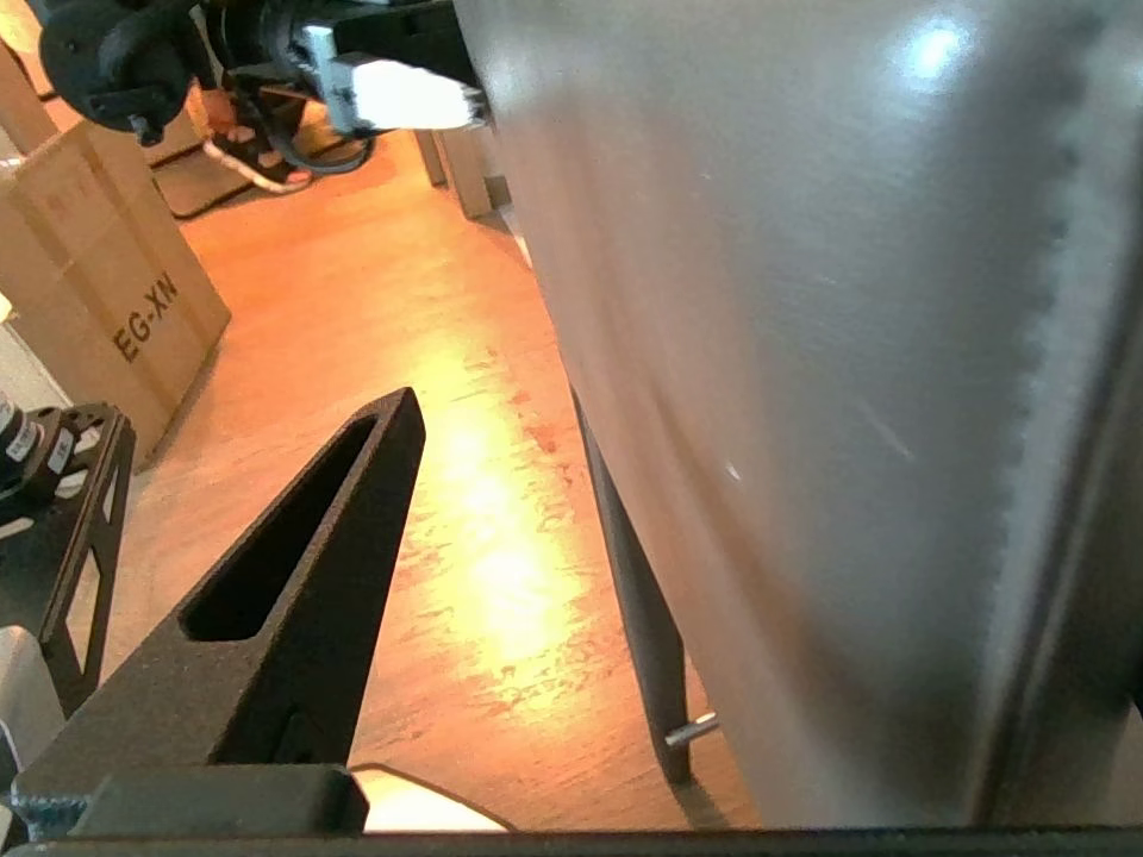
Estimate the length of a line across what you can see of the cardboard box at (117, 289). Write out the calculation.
Actual span ≈ 46.0 cm
Edge pixels: (17, 168), (199, 388)
Apparent span = √((199 − 17)² + (388 − 168)²) = 286 px
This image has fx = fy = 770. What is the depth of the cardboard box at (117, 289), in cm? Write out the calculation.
Depth = focal length × actual span / apparent span = 770 × 46.0 / 286 = 123.8 cm
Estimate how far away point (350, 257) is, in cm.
178.2
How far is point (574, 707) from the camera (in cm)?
86.6
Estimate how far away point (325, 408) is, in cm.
135.1
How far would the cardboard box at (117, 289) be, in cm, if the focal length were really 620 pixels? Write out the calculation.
Depth = focal length × actual span / apparent span = 620 × 46.0 / 286 = 99.7 cm
